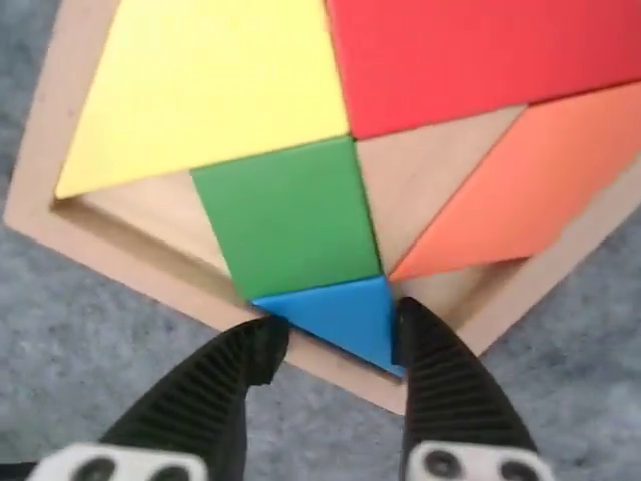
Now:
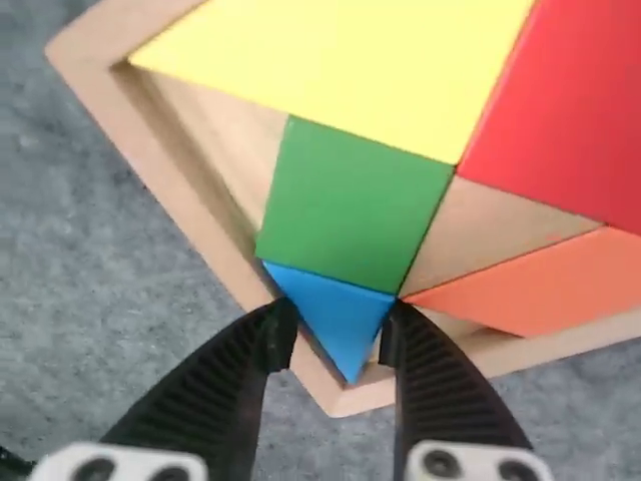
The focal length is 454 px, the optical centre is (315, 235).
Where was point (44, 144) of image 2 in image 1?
out of view
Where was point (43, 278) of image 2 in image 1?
out of view
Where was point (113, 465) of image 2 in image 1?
on the gripper
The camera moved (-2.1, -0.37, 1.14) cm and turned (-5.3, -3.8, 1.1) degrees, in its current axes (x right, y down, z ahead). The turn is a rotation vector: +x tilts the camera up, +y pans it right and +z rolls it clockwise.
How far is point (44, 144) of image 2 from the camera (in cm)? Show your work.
In image 1: out of view, so can't triangulate
Estimated depth ≈ 10.3 cm
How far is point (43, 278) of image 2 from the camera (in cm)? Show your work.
In image 1: out of view, so can't triangulate
Estimated depth ≈ 12.5 cm
